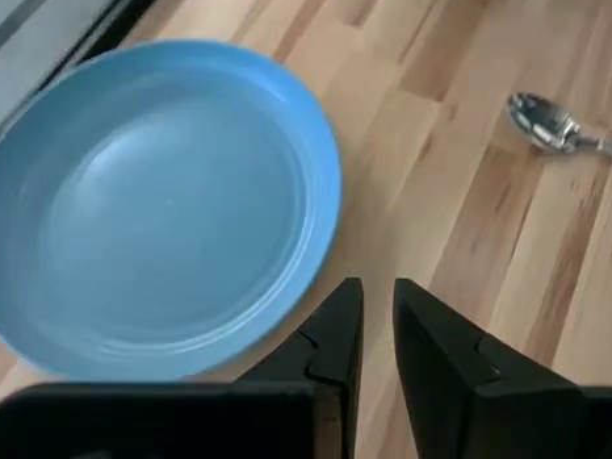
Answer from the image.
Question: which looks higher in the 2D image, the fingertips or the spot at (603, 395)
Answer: the fingertips

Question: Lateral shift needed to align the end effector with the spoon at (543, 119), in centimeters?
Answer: 13.4 cm right

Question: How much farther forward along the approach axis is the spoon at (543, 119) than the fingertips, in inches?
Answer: 8.8 in

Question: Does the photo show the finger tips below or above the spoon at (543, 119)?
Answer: below

